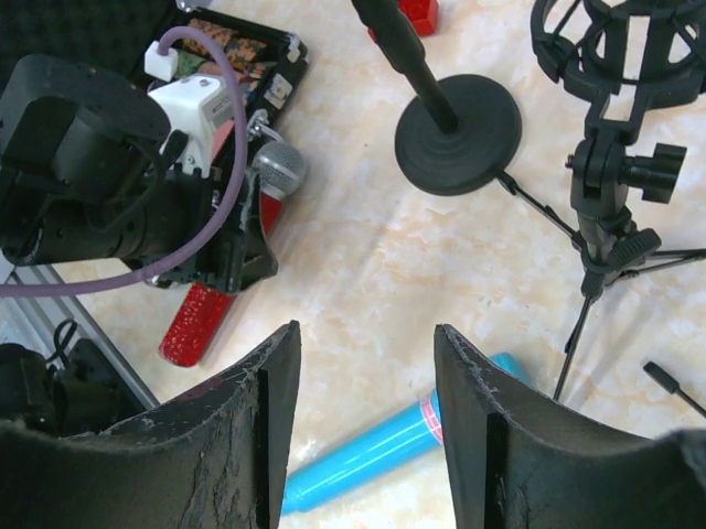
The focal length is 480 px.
Guess how far pixel (x=651, y=348) is from the lens.
11.8 in.
the depth at pixel (x=299, y=68)?
20.0 in.
Camera-wise, pixel (x=306, y=358) or pixel (x=51, y=255), which is closer?
Pixel (x=51, y=255).
Could you work out the distance between pixel (x=51, y=255) and pixel (x=323, y=472)?
9.2 in.
depth from camera for pixel (x=230, y=203)
13.2 in.
